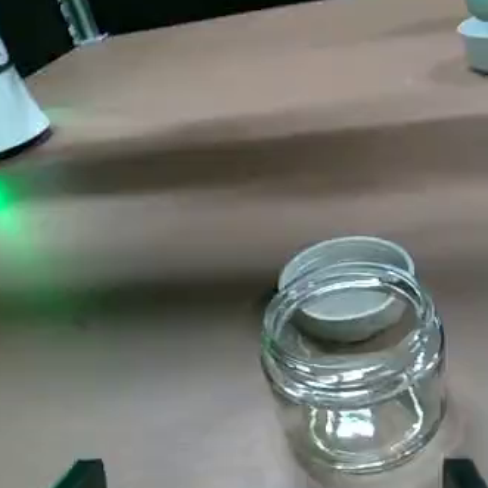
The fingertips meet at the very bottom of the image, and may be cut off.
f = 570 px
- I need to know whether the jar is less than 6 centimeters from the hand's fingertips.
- No
